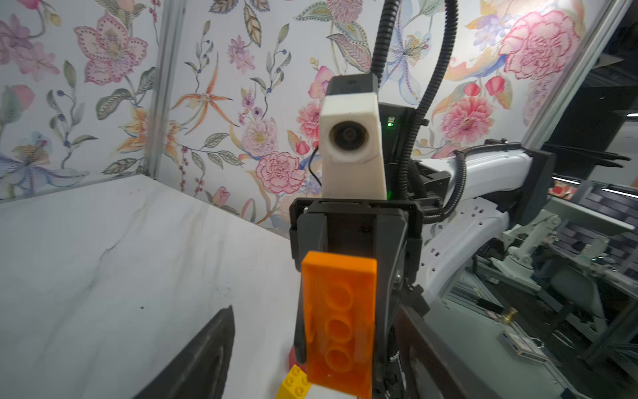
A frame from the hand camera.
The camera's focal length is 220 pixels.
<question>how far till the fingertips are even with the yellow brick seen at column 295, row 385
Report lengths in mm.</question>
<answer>About 89 millimeters along the axis.</answer>
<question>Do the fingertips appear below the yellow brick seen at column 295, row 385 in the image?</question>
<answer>No.</answer>
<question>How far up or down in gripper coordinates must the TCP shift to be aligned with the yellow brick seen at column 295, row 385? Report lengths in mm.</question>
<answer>You'd move 245 millimeters down.</answer>
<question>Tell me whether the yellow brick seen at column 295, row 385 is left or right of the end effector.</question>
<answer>Left, that's it.</answer>
